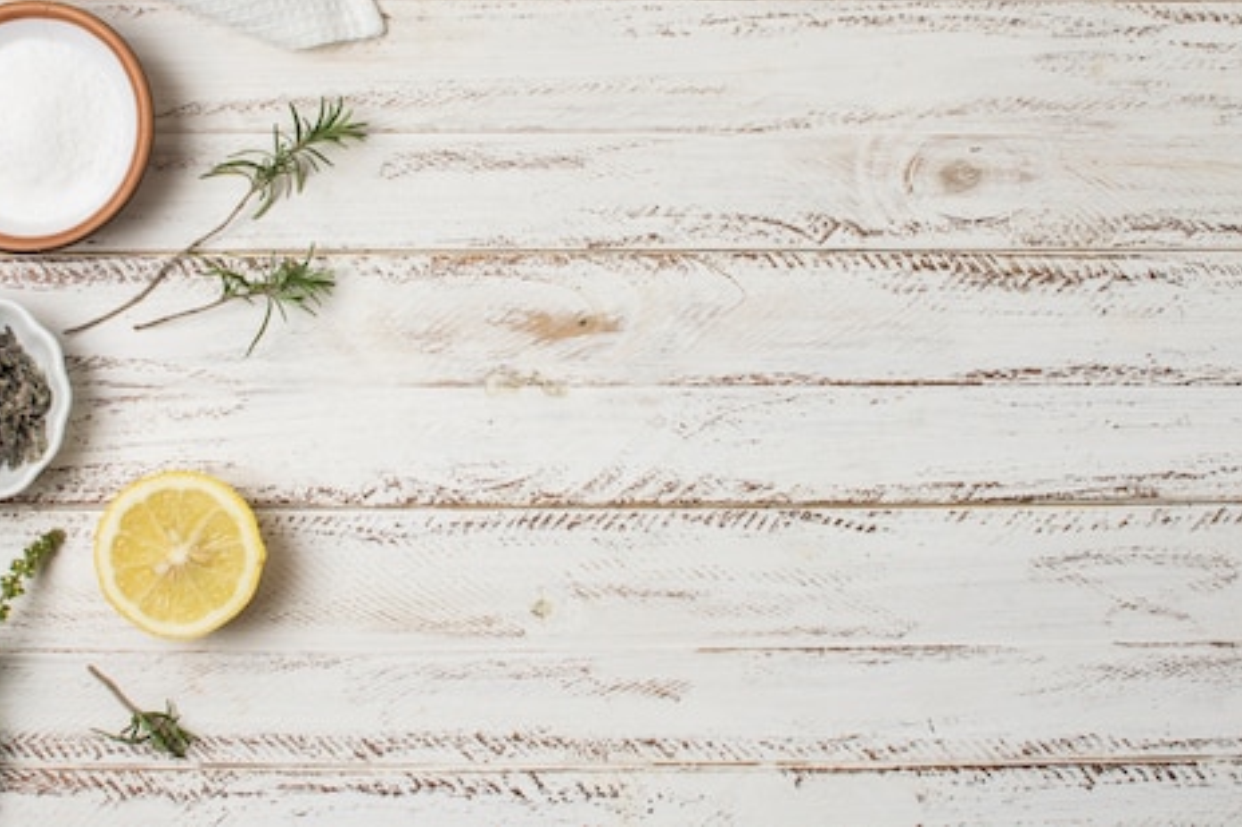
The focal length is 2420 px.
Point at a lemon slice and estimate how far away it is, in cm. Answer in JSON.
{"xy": [178, 552], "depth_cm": 88.0}
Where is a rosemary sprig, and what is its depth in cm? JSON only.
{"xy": [258, 199], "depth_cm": 92.2}
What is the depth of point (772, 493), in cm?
92.8
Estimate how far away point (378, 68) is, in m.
0.926
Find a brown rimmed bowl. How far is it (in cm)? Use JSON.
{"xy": [28, 127], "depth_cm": 89.2}
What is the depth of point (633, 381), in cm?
92.6
